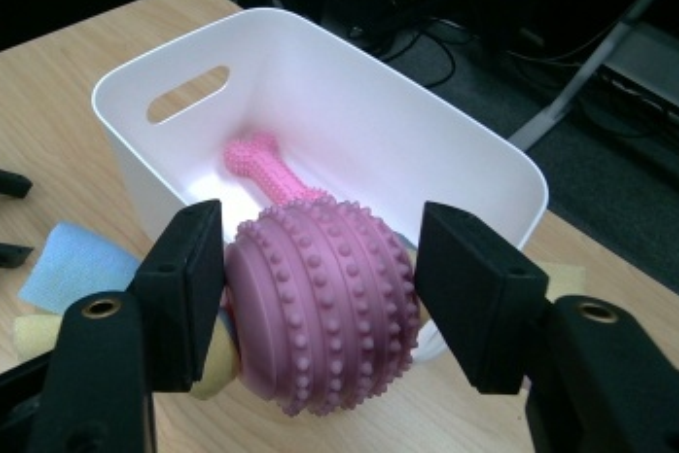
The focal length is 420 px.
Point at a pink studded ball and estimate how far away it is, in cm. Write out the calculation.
Position in the image: (323, 302)
Opposite edges: (234, 320), (412, 290)
Size in pixels = sqrt((412 - 234)^2 + (320 - 290)^2) = 181 px
Real size ≈ 4.3 cm
Depth = focal length * real size / size in pixels = 420 * 4.3 / 181 = 10.0 cm
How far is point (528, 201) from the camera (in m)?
0.263
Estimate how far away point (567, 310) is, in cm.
6.7
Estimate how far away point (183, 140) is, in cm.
36.7
